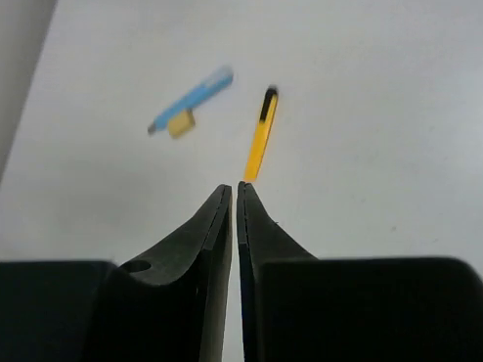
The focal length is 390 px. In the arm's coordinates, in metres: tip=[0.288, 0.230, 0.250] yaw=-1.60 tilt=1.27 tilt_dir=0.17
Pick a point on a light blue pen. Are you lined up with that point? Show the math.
Light blue pen: pixel (222, 77)
Spot straight below the gripper: (381, 236)
Error right in the picture ≈ -0.152 m
Error up in the picture ≈ 0.185 m
Picture right, in the arm's axes = (cos(yaw), sin(yaw)) = (cos(-1.60), sin(-1.60)) = (-0.029, -1.000)
Picture up, in the arm's axes = (-sin(yaw), cos(yaw)) = (1.000, -0.029)
Move = error right × picture right + error up × picture up = -0.152 × (-0.029, -1.000) + 0.185 × (1.000, -0.029) = (0.189, 0.147) m
Goal = tip + move = (0.288, 0.230) + (0.189, 0.147) = (0.477, 0.377) m
Distance to move = √(0.189² + 0.147²) = 0.239 m
Lined up (within 0.02 m)? 0.239 ≥ 0.02, so no
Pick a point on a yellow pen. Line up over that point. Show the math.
Yellow pen: pixel (265, 119)
Spot straight below the gripper: (381, 236)
Error right in the picture ≈ -0.102 m
Error up in the picture ≈ 0.124 m
Picture right, in the arm's axes = (cos(yaw), sin(yaw)) = (cos(-1.60), sin(-1.60)) = (-0.029, -1.000)
Picture up, in the arm's axes = (-sin(yaw), cos(yaw)) = (1.000, -0.029)
Move = error right × picture right + error up × picture up = -0.102 × (-0.029, -1.000) + 0.124 × (1.000, -0.029) = (0.127, 0.098) m
Goal = tip + move = (0.288, 0.230) + (0.127, 0.098) = (0.415, 0.328) m
Distance to move = √(0.127² + 0.098²) = 0.160 m
Lined up already (within 0.02 m)? 0.160 ≥ 0.02, so no
